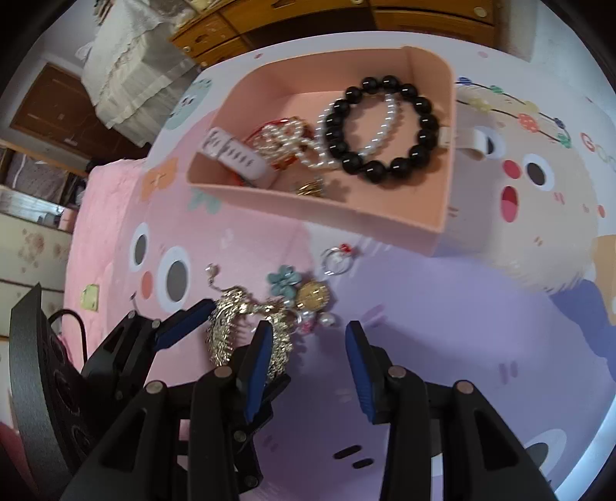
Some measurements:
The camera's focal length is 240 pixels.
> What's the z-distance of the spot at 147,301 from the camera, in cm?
23
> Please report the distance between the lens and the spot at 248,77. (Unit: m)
0.15
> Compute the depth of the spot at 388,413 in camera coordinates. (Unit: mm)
64
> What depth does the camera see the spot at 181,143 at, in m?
0.26
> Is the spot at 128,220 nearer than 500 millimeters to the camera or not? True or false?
True.
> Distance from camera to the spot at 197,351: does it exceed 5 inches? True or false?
True.
